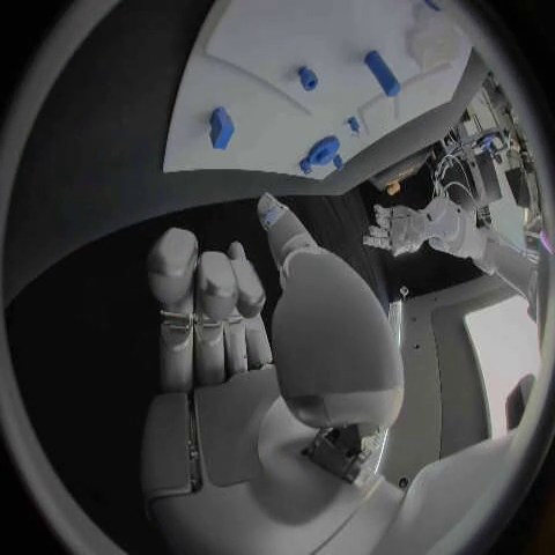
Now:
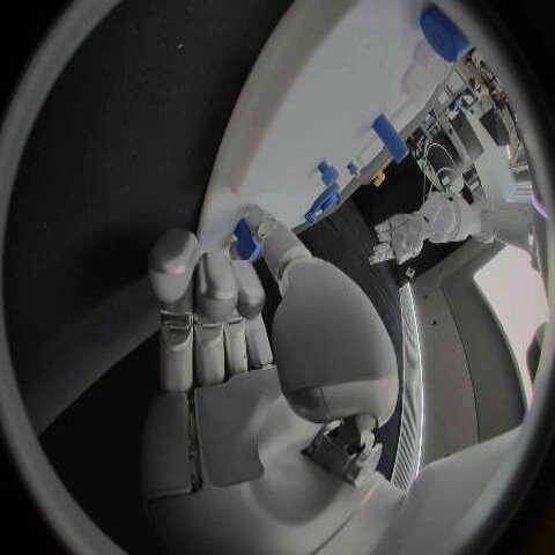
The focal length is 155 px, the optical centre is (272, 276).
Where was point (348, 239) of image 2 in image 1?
[350, 235]
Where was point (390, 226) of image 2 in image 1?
[391, 213]
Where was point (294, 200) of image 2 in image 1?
[283, 124]
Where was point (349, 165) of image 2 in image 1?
[350, 120]
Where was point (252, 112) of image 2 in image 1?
out of view
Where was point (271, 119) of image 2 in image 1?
out of view
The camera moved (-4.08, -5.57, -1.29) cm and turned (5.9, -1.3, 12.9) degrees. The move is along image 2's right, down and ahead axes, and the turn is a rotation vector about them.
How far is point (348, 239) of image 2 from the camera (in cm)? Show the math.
In image 1: (350, 235)
Lens distortion: too large to triangulate
Estimated depth ≈ 153.7 cm
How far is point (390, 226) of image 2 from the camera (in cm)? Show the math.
In image 1: (391, 213)
Lens distortion: too large to triangulate
Estimated depth ≈ 33.6 cm
